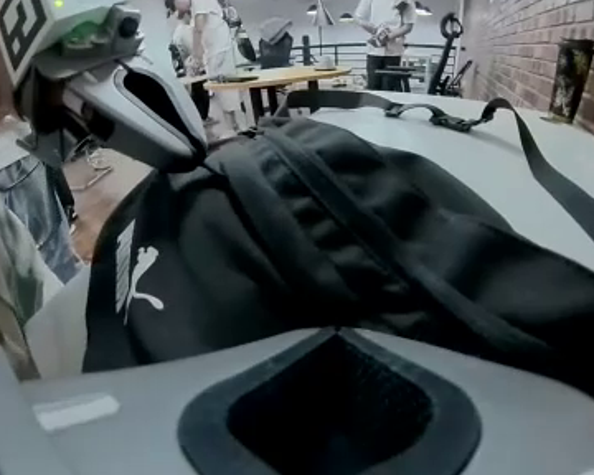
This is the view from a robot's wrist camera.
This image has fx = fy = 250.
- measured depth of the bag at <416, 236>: 11 centimetres.
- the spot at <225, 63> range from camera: 219 centimetres.
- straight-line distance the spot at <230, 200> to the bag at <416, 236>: 11 centimetres.
